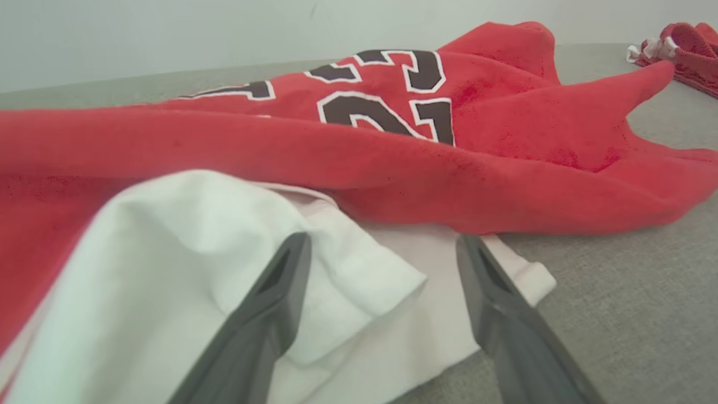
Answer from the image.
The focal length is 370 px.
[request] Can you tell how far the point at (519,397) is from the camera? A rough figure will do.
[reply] around 7 cm
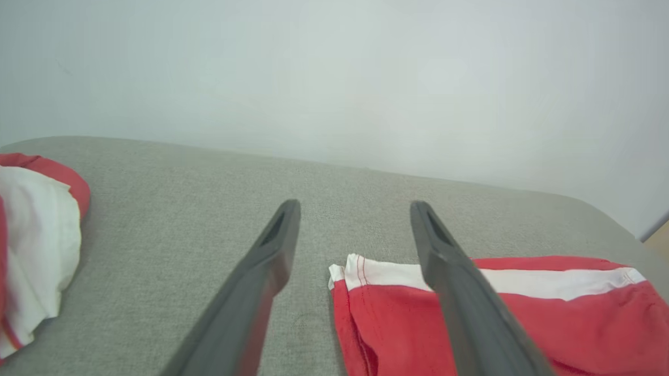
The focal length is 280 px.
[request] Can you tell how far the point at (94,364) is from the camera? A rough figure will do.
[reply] around 16 cm
